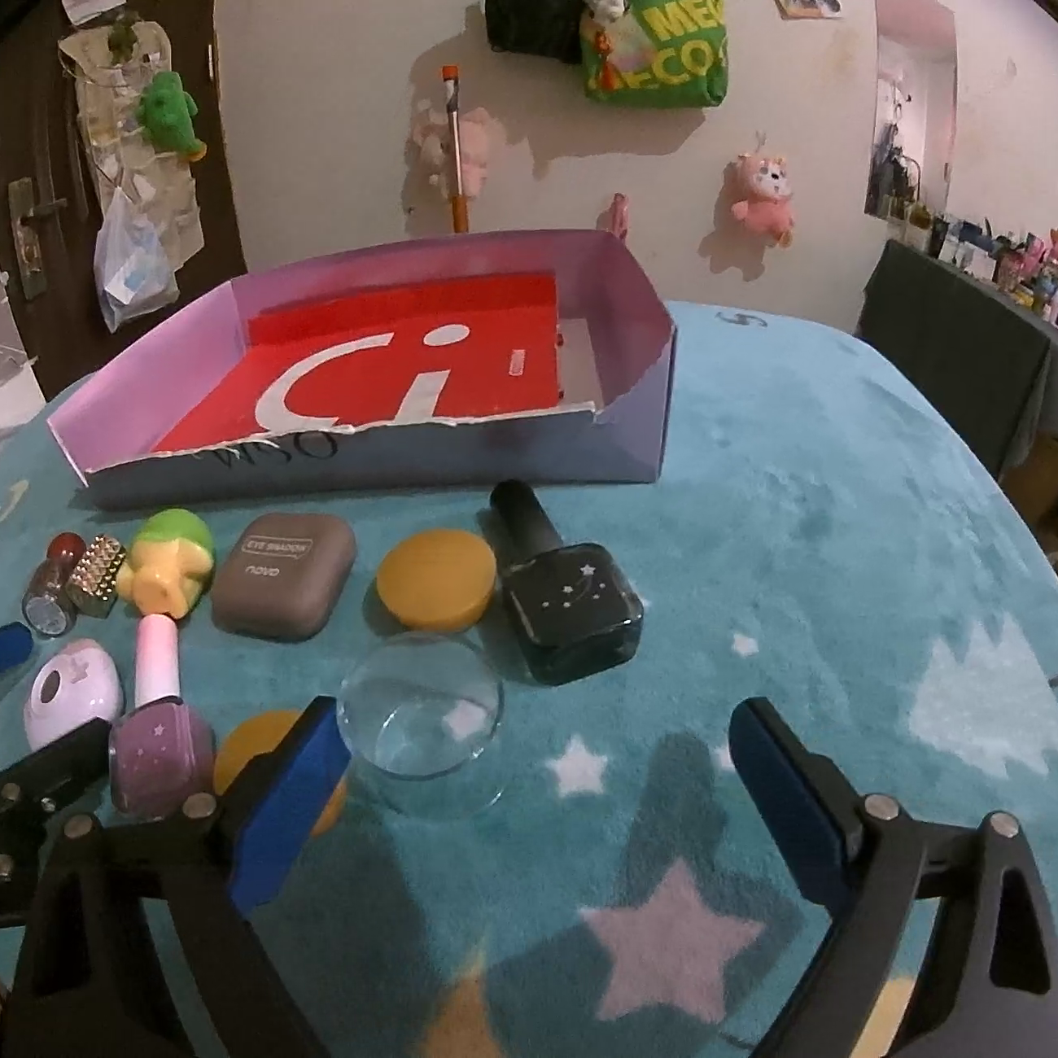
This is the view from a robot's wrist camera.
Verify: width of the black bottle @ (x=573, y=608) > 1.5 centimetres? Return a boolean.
True
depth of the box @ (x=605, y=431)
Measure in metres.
About 0.175 metres
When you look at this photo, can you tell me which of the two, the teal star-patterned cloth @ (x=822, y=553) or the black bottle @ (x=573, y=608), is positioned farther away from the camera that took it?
The teal star-patterned cloth
